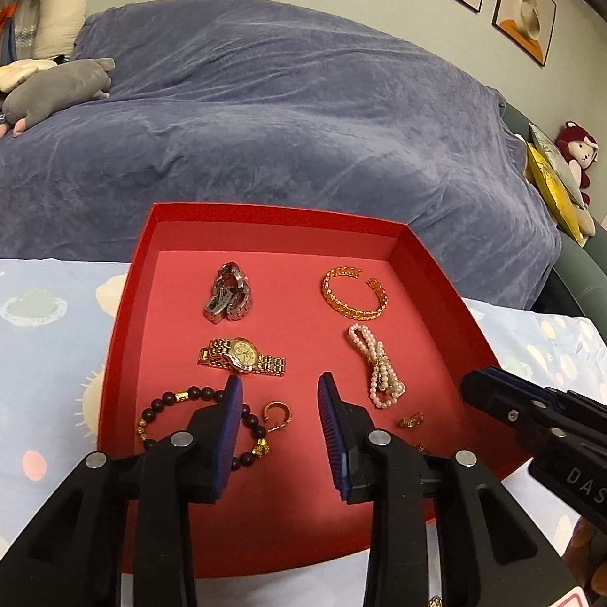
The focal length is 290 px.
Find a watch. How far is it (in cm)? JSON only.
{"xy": [236, 353], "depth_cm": 17.4}
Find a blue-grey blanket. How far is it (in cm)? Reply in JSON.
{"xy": [236, 98], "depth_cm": 72.8}
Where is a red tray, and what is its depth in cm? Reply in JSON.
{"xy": [280, 514], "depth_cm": 12.6}
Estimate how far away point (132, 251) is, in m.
0.67
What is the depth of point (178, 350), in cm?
18.1
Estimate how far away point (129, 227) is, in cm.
62.7
